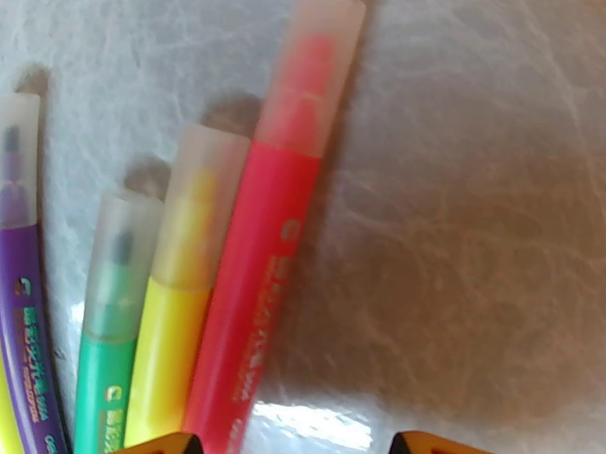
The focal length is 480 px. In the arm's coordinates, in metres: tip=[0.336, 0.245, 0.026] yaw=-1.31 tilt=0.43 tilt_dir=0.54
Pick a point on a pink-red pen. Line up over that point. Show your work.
Pink-red pen: pixel (279, 213)
Going straight down, the gripper lands at: (303, 393)
Error right in the image ≈ -0.004 m
Error up in the image ≈ 0.047 m
Image right, in the arm's axes = (cos(yaw), sin(yaw)) = (cos(-1.31), sin(-1.31)) = (0.258, -0.966)
Image up, in the arm's axes = (-sin(yaw), cos(yaw)) = (0.966, 0.258)
Move = error right * image right + error up * image up = -0.004 * (0.258, -0.966) + 0.047 * (0.966, 0.258) = (0.044, 0.016) m
New position = tip + move = (0.336, 0.245) + (0.044, 0.016) = (0.380, 0.261) m
Distance to move = sqrt(0.044^2 + 0.016^2) = 0.047 m
Lined up to begin with (within 0.02 m)? 0.047 >= 0.02, so no
